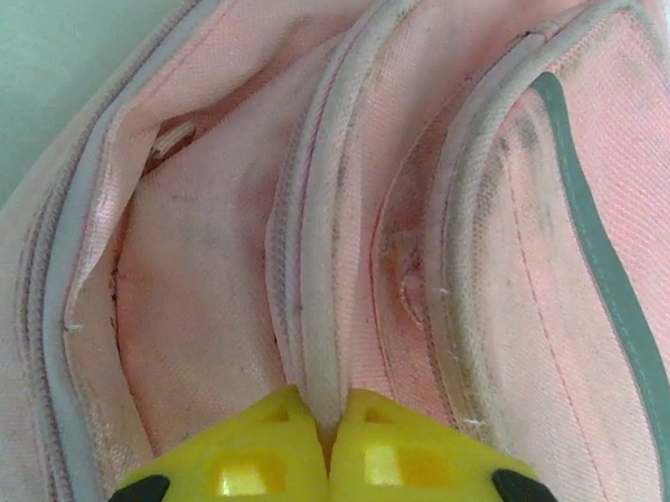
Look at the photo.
Input: For this image, is the surface at [349, 89] less than 6 cm away from the camera? Answer in JSON.
Output: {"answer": false}
Input: distance from camera to the surface at [534, 342] (centimeters)? Answer in JSON.
Output: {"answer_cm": 11.0}
Input: Has the surface at [185, 316] got more than 20 cm of space between it and the camera? Answer in JSON.
Output: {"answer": false}
Input: Estimate, in the real 3D scene, the distance from the surface at [535, 353] to the surface at [549, 294]. Measure in centimeters. Answer in JSON.
Output: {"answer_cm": 1.3}
Input: Where along the depth axis is the surface at [549, 294], counting from the camera (centimeters)? Answer in JSON.
Output: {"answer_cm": 11.3}
